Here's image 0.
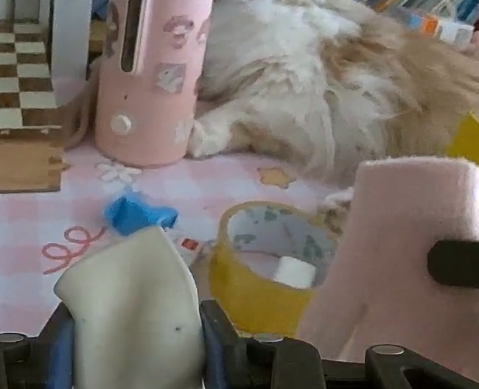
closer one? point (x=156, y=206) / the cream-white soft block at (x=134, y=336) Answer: cream-white soft block at (x=134, y=336)
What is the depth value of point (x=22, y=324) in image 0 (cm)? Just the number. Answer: 29.5
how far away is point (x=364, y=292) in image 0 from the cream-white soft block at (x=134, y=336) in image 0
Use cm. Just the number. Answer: 12.5
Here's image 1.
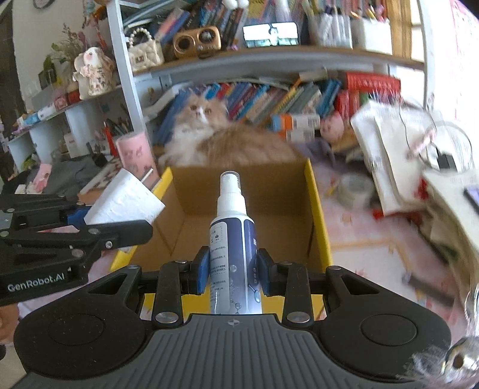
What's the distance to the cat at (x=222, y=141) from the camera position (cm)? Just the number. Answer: 50.5
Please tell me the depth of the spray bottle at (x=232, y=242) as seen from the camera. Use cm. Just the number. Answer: 12.8
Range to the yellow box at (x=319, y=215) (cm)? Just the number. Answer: 24.3
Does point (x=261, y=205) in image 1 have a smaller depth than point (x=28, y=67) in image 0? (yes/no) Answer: Yes
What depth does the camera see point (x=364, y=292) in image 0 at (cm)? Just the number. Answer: 22.4
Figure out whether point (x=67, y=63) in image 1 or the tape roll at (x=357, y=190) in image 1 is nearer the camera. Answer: tape roll at (x=357, y=190) in image 1
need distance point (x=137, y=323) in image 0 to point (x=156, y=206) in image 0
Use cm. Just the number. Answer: 29.3
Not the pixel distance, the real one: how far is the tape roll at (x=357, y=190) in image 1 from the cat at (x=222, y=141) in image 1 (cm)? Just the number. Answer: 31.9
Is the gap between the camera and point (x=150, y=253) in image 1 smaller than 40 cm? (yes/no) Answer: Yes
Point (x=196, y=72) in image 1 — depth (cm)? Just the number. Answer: 77.5
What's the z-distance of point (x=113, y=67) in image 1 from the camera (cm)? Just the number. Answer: 62.6
